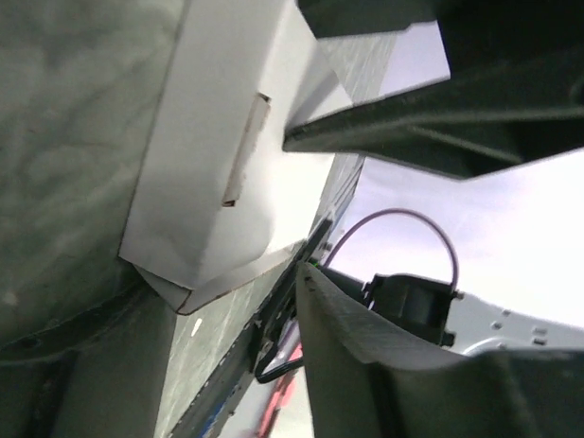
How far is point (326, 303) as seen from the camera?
0.101m

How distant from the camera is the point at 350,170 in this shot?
559mm

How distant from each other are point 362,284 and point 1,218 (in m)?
0.372

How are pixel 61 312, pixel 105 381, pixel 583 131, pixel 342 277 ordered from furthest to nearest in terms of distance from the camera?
pixel 342 277 > pixel 583 131 > pixel 61 312 > pixel 105 381

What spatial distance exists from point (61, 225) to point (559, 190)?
2.042 feet

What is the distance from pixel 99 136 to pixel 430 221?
2.015 feet

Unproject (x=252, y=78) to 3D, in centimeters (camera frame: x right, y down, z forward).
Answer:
(-1.0, -3.5, 10.0)

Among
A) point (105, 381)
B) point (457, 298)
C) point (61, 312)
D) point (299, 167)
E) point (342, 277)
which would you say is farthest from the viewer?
point (342, 277)

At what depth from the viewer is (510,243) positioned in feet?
2.025

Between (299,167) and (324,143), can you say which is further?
(299,167)

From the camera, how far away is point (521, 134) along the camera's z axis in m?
0.141

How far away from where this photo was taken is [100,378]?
0.228 ft

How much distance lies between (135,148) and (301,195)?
0.277 ft

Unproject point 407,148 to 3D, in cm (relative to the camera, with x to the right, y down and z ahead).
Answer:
(4.1, -2.5, 15.1)

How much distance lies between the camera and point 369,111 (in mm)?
122

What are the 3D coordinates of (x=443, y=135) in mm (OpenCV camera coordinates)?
(47, -26, 134)

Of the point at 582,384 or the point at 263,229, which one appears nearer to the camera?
the point at 582,384

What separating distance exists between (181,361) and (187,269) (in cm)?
11.0

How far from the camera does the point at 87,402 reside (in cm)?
6.4

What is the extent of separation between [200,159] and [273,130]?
2.5 cm

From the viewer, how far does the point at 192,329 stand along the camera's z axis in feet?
0.645

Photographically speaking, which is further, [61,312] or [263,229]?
[263,229]

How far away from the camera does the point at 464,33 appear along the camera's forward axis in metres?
0.159
